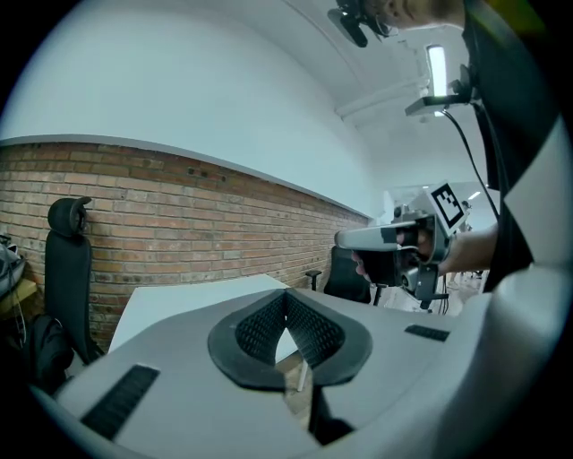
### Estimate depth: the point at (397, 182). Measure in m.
2.54

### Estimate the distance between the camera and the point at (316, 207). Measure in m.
1.41

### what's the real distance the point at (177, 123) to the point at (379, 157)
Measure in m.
3.86

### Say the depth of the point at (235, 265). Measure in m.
0.83

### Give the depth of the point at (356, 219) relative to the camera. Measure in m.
2.30

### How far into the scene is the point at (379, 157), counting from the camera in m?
2.74

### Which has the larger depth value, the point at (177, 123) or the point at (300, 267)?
point at (300, 267)

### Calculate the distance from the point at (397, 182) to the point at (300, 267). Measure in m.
3.14

